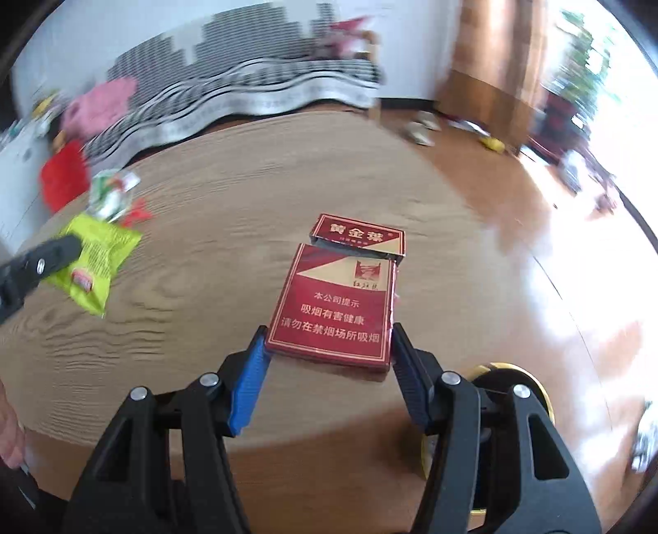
A gripper closing on the red cigarette pack at [334, 308] needs an opening of about 5 centimeters.
